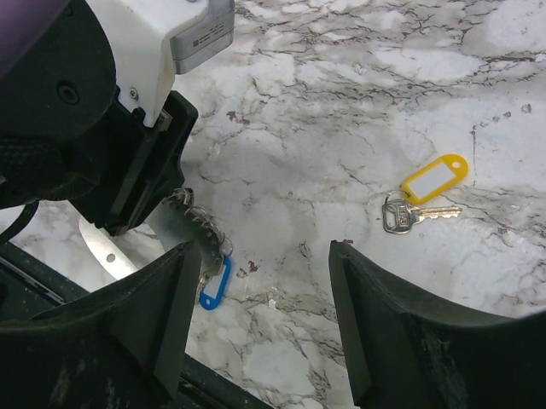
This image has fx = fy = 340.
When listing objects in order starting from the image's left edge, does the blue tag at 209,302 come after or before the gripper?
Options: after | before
before
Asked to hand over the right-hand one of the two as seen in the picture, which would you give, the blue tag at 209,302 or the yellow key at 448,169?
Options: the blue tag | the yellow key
the yellow key
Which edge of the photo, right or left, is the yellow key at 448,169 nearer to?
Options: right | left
right
